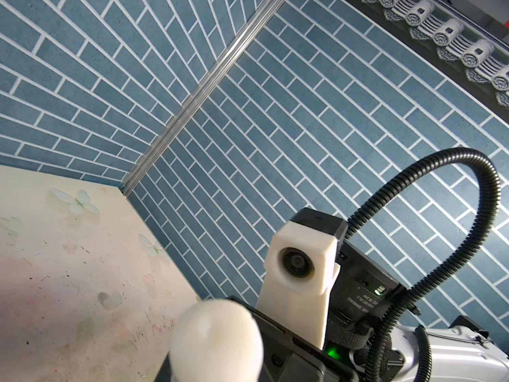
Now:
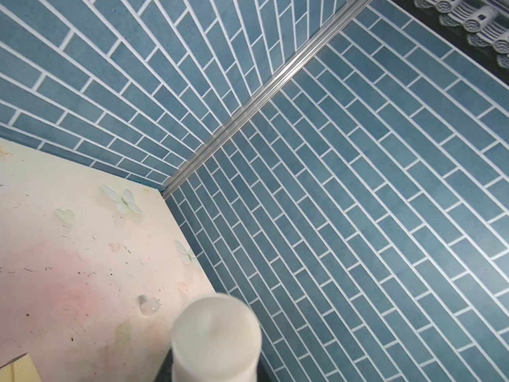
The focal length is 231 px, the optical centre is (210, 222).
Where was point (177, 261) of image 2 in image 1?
[142, 255]
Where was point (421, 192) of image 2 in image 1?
[358, 159]
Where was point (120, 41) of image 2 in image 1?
[45, 37]
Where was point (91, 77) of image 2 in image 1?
[18, 77]
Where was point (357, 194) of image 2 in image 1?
[305, 168]
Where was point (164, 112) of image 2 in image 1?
[108, 107]
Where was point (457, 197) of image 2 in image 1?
[388, 160]
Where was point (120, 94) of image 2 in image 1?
[56, 92]
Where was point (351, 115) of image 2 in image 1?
[292, 94]
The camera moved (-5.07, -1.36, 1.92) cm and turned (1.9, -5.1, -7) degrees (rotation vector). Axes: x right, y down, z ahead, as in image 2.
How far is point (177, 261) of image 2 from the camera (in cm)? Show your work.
Same point in image 1: (142, 255)
Lens distortion: small
With the camera's turn undone = (142, 255) rotated by (-1.9, 5.1, 7) degrees = (160, 255)
Parallax in x = 160 − 177 = -17 px
Pixels from centre = 160 − 210 = -50 px
Depth = (focal length × move right − pixels from centre × move ahead) ÷ parallax = (231 × (-5.07) − (-50) × 1.92) ÷ (-17) = (-1171.17 − (-96)) ÷ (-17) = -1075.17 ÷ (-17) = 63.2 cm
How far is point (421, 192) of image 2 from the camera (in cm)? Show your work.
Same point in image 1: (358, 159)
Lens distortion: small
With the camera's turn undone = (358, 159) rotated by (-1.9, 5.1, 7) degrees = (394, 184)
Parallax in x = 394 − 421 = -27 px
Pixels from centre = 394 − 210 = 184 px
Depth = (focal length × move right − pixels from centre × move ahead) ÷ parallax = (231 × (-5.07) − 184 × 1.92) ÷ (-27) = (-1171.17 − 353.28) ÷ (-27) = -1524.45 ÷ (-27) = 56.5 cm
